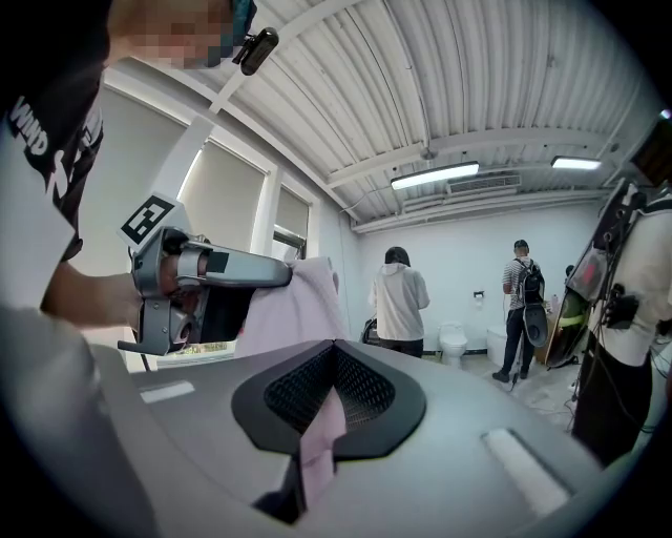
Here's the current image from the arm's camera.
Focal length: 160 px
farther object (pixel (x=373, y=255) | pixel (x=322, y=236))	Pixel (x=373, y=255).
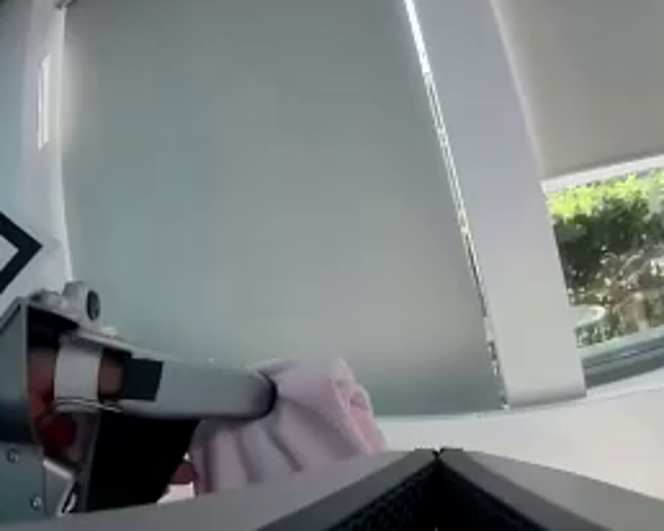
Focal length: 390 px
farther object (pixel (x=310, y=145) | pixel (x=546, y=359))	Pixel (x=310, y=145).
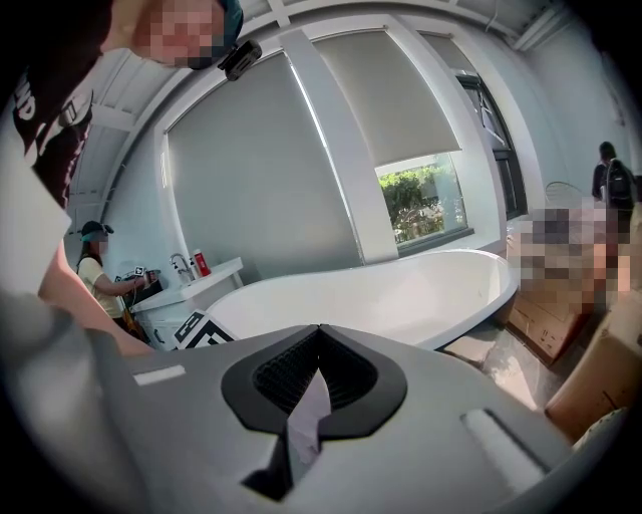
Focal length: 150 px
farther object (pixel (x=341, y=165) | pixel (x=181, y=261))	Pixel (x=181, y=261).
